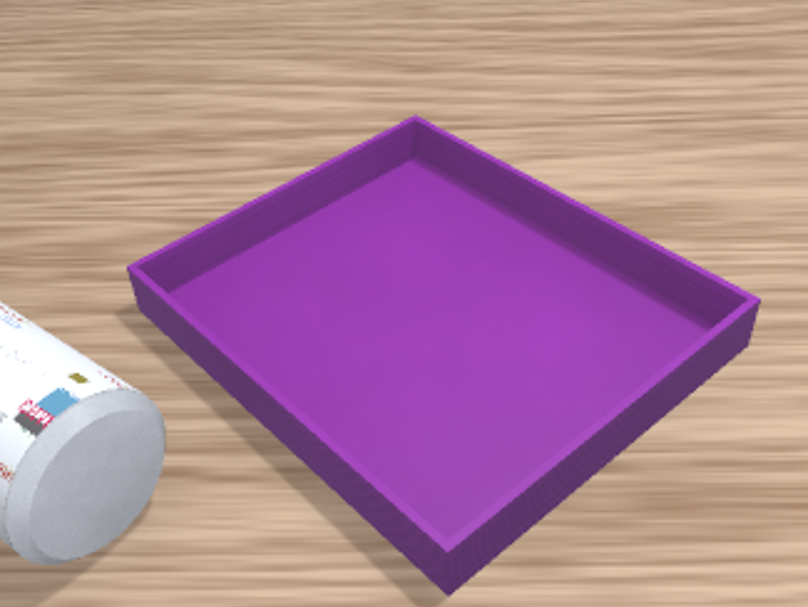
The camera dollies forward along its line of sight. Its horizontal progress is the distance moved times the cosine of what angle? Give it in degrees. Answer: 42°
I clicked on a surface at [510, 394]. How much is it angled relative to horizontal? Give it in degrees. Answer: 0°
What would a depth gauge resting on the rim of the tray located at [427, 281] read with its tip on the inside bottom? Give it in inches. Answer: 0.7 in
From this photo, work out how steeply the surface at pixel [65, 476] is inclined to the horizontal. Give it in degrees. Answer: 90°
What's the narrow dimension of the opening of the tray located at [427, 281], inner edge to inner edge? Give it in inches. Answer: 5.2 in
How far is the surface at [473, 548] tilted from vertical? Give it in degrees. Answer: 1°
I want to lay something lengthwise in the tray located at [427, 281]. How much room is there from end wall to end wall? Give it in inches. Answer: 6.2 in
